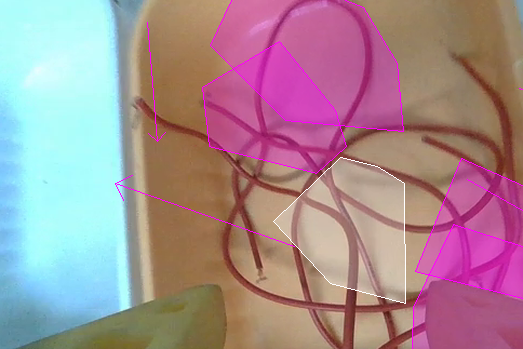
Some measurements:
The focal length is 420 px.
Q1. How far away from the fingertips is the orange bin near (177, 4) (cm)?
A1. Something like 16.6 cm.

